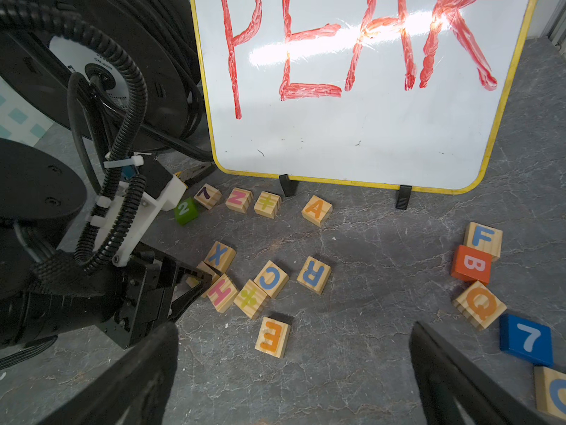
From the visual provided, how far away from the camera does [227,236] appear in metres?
0.345

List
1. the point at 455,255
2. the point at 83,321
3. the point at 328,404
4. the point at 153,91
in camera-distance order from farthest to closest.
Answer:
the point at 153,91, the point at 455,255, the point at 328,404, the point at 83,321

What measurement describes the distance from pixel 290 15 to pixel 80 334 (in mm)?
453

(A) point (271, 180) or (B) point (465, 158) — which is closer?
(B) point (465, 158)

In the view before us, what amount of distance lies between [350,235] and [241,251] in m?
0.146

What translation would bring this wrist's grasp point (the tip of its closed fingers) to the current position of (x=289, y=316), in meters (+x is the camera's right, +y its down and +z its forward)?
(0.002, 0.061, 0.176)

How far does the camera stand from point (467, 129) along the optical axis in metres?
0.247

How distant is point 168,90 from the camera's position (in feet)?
1.125

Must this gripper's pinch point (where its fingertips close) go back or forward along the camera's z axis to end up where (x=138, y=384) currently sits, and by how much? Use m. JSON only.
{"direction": "back", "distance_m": 0.023}

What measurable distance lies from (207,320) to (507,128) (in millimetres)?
469

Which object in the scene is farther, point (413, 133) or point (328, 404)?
point (413, 133)

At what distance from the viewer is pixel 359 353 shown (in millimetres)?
237

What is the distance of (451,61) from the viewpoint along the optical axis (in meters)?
0.231

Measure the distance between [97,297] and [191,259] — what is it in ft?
0.457

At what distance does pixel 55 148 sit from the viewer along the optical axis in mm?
589

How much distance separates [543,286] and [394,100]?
0.231 metres

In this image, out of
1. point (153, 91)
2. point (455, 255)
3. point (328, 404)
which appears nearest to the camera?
point (328, 404)

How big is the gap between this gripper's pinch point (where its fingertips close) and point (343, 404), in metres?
0.180

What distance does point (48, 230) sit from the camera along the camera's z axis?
0.474ft

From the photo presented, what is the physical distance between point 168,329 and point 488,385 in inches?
3.96

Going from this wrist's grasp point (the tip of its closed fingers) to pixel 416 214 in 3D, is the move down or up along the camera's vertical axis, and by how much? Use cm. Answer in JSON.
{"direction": "up", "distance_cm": 4.6}

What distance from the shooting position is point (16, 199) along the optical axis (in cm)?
12.7

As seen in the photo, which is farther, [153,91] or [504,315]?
[153,91]

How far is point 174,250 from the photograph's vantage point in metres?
0.356

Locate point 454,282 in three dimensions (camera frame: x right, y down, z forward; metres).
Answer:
(0.182, 0.069, 0.245)

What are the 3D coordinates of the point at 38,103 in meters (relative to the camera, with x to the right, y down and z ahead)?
(-0.361, -0.150, 0.363)

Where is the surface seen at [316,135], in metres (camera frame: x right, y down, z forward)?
(0.045, -0.094, 0.307)
